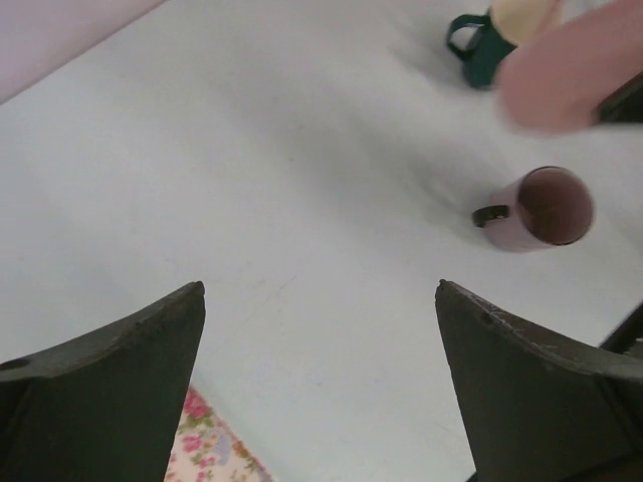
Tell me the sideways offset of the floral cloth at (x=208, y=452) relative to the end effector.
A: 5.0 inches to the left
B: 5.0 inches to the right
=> A
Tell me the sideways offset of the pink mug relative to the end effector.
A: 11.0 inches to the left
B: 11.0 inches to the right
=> B
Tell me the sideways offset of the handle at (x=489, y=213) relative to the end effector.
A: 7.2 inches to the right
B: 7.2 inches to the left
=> A
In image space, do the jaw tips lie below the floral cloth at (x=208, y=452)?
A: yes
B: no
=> B
